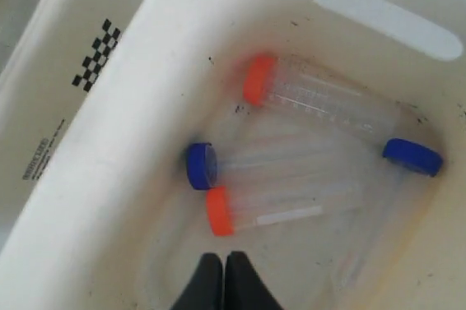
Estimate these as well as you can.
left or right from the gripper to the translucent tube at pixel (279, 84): Right.
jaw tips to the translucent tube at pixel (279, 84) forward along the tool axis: 8 inches.
